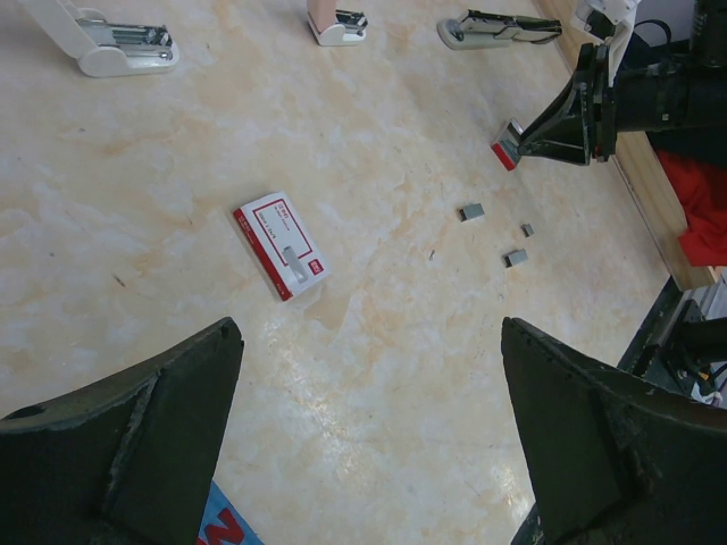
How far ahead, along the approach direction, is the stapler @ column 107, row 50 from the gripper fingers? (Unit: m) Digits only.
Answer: 0.180
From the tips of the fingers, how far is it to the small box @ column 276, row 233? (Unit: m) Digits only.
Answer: 0.168
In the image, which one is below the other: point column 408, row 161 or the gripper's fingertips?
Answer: the gripper's fingertips
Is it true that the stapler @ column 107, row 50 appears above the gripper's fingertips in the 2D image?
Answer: yes
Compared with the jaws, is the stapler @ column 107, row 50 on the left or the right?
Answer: left
